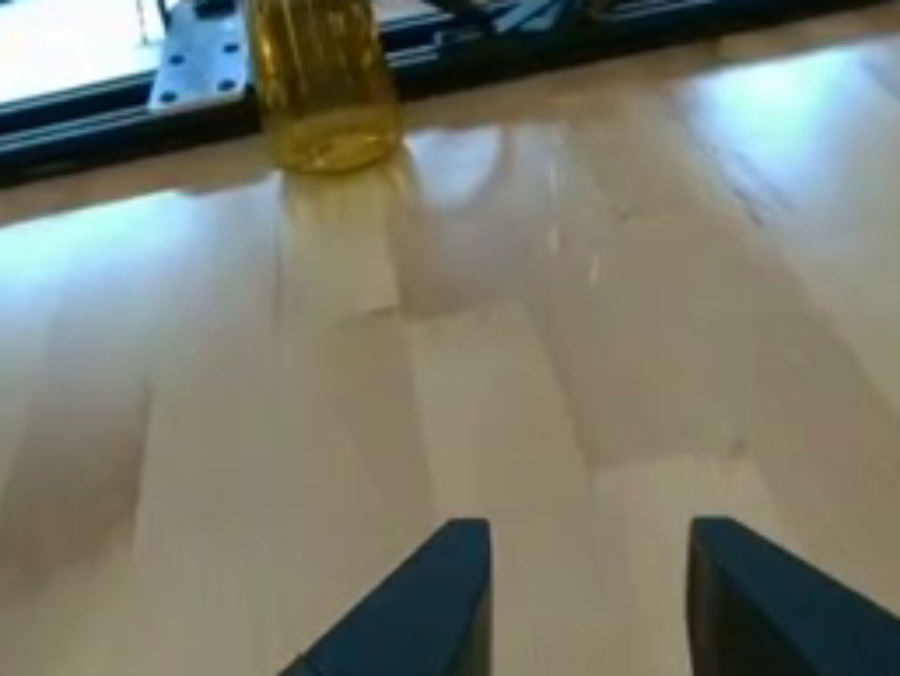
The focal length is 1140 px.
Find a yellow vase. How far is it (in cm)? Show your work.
Location: (309, 19)
Edges: (252, 56), (372, 30)
Size in the image = sqrt((372 - 252)^2 + (56 - 30)^2) = 123 px
Actual size ≈ 5.4 cm
Depth = focal length * actual size / size in the image = 1140 * 5.4 / 123 = 50.0 cm
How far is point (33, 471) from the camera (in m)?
0.379
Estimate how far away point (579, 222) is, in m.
0.458
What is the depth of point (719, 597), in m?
0.092
